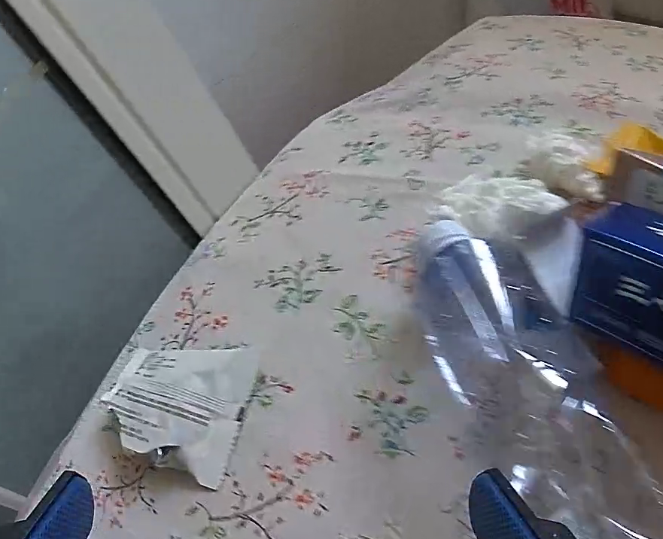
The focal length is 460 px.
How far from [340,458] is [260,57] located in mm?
451

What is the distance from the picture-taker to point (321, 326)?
265 millimetres

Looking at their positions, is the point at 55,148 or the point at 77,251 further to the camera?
the point at 77,251

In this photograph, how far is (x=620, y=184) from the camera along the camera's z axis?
0.646 ft

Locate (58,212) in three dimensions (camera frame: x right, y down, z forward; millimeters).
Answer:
(-184, -46, 279)

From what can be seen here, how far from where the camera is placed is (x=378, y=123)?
0.379 m

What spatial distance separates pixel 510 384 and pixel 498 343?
1.7 cm

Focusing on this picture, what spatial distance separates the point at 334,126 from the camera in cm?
39.8

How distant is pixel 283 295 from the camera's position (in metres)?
0.291

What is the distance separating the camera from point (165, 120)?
0.309 meters

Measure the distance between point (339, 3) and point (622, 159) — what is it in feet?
1.622

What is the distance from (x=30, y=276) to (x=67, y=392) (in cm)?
9.6

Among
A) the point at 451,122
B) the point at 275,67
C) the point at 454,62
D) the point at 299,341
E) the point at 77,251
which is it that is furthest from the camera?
the point at 275,67

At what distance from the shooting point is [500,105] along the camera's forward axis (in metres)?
0.342

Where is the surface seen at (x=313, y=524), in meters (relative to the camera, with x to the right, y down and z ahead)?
(-0.007, 0.117, 0.192)

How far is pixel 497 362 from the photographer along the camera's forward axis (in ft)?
0.563

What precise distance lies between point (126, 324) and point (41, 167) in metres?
0.145

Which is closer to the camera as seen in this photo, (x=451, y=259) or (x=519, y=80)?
(x=451, y=259)

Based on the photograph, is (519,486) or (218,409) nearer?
(519,486)

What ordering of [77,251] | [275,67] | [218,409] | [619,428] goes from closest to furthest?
[619,428] → [218,409] → [77,251] → [275,67]

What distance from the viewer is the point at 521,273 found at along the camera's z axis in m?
0.185

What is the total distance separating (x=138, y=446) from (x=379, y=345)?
146 millimetres

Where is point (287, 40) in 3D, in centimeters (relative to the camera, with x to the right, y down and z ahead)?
(-4.6, -28.2, 51.6)
